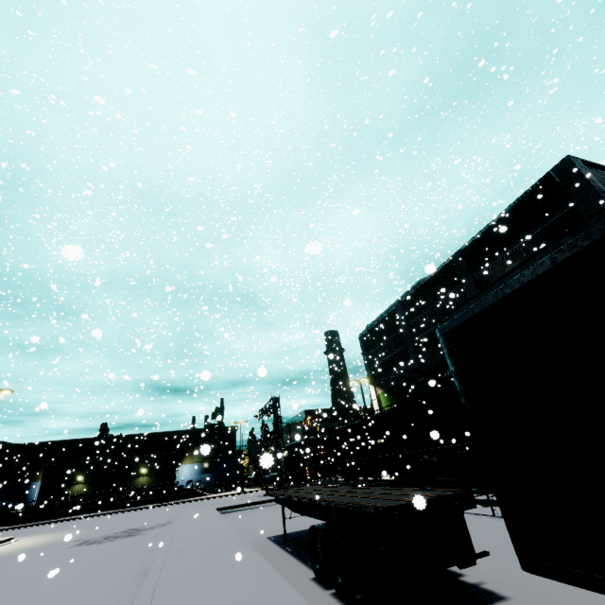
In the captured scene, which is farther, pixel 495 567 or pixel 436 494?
pixel 495 567

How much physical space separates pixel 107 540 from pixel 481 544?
1896 cm

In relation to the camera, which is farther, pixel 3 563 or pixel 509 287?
pixel 3 563

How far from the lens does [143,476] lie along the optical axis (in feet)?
147

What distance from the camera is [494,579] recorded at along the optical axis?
19.8ft

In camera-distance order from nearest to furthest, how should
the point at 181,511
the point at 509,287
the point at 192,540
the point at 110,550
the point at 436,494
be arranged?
the point at 509,287, the point at 436,494, the point at 192,540, the point at 110,550, the point at 181,511

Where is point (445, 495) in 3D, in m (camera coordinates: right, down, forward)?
(2.74, 3.70, 5.79)

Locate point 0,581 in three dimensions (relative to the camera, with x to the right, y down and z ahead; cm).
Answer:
(-1043, 965, 1045)

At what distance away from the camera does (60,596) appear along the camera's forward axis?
790 cm

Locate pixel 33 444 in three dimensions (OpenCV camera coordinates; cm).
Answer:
(-4295, 2272, 4831)

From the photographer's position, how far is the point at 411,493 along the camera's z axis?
6531mm

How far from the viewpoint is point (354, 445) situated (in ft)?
87.4

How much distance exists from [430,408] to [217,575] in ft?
48.1

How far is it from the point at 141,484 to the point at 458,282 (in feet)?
164

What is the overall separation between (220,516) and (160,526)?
16.9 ft

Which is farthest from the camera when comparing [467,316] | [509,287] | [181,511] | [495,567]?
[181,511]

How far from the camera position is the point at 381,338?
32.5 meters

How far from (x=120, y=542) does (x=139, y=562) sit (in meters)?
6.96

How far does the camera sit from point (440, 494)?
230 inches

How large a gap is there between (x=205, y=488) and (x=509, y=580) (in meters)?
55.0

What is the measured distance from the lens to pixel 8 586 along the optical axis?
9.66m

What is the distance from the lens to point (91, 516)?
36188 millimetres

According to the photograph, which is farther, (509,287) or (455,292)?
(455,292)
